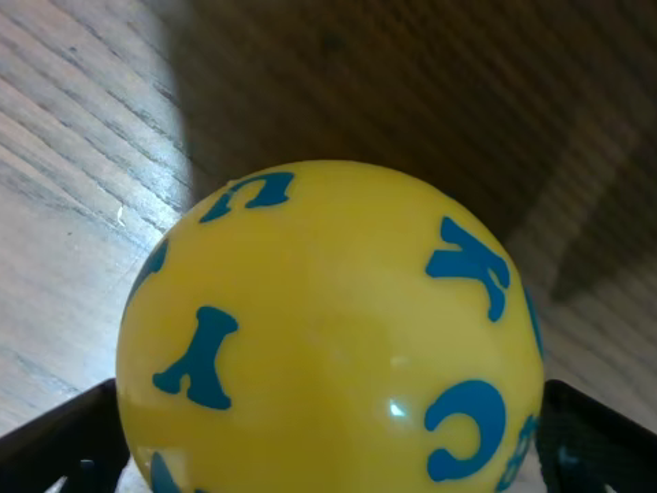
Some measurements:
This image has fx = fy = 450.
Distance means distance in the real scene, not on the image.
The vector from the spot at (549, 406) to the spot at (36, 380) has a length of 14.7 cm.
The estimated distance from the spot at (10, 436) to the spot at (617, 81) is 11.7 cm.
The actual distance between the spot at (600, 186) and the spot at (92, 467) is close to 11.3 cm.
Looking through the camera, the spot at (617, 81) is about 7.9 cm away.
The distance between the lens and the spot at (36, 380) is 14.0 cm.
The range from the camera to the spot at (600, 186) is 9.0 cm.
The distance between the lens and the spot at (485, 218) is 9.6 cm.
Of the two, the spot at (10, 436) and the spot at (549, 406), the farther is the spot at (549, 406).
